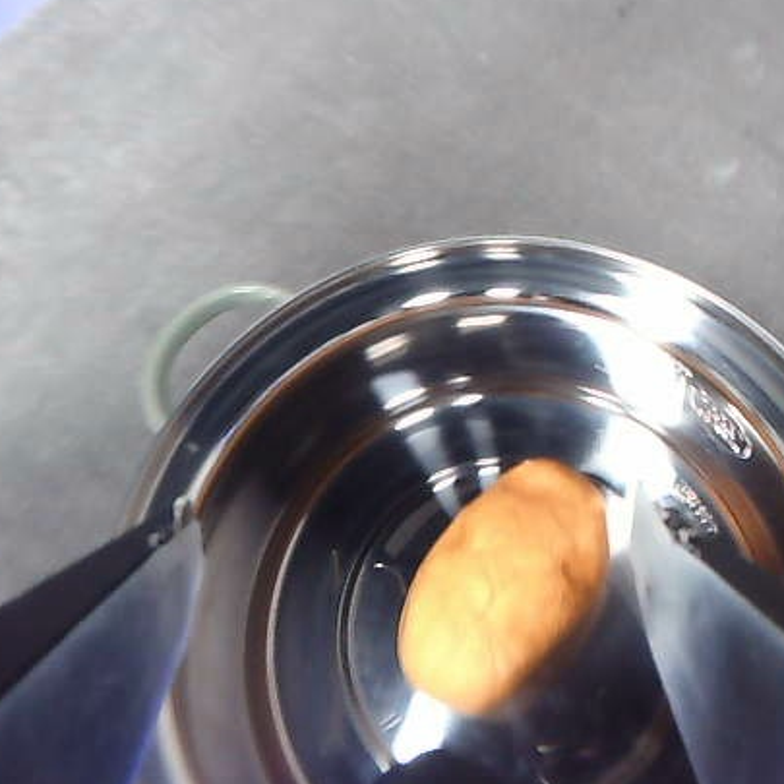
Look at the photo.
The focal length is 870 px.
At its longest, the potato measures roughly 90 mm.
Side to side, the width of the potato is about 59 mm.
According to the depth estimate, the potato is 285 mm from the camera.
